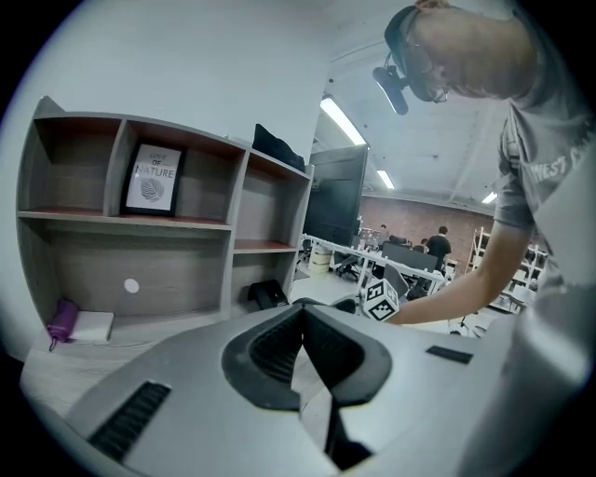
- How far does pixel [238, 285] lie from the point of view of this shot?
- 55 cm
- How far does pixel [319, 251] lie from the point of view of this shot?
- 306 cm
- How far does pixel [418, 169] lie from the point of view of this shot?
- 253 cm
